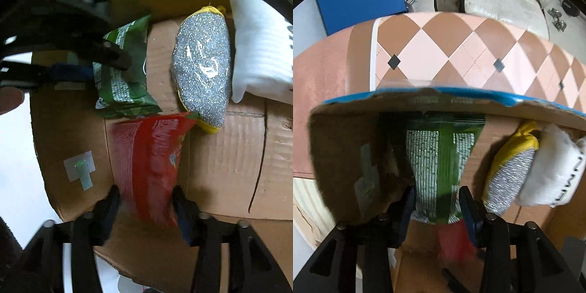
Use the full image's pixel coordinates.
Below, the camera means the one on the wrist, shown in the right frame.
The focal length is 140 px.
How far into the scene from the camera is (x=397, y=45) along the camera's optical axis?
4.79 inches

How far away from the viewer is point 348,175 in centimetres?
8.1

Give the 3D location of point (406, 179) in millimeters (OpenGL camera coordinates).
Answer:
(-35, -36, -149)

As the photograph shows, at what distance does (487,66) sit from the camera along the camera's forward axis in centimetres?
13.3

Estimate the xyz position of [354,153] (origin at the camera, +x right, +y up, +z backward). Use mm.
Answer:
(-61, -4, -88)

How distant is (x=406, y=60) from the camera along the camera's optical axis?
0.13m

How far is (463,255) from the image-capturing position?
14.8cm

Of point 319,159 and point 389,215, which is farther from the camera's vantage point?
point 389,215

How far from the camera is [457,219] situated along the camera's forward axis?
0.12 m

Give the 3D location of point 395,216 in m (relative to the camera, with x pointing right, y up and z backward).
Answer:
(-0.026, -0.042, -0.075)

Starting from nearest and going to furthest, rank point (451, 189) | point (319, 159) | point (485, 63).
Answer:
1. point (319, 159)
2. point (451, 189)
3. point (485, 63)

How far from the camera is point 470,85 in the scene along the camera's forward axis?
0.14m

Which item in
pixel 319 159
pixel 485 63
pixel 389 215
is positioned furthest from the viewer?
pixel 485 63

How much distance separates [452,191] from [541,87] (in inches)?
6.87

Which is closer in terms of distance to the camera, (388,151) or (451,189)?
(451,189)

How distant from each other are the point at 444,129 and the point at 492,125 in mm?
65

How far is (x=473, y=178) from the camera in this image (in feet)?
0.53

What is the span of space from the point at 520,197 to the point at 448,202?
0.10 meters

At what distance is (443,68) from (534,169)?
0.15 metres

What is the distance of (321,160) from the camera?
0.06 m

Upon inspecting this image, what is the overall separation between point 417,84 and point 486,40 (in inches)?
3.84

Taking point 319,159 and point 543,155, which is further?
point 543,155

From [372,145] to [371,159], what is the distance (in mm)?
12
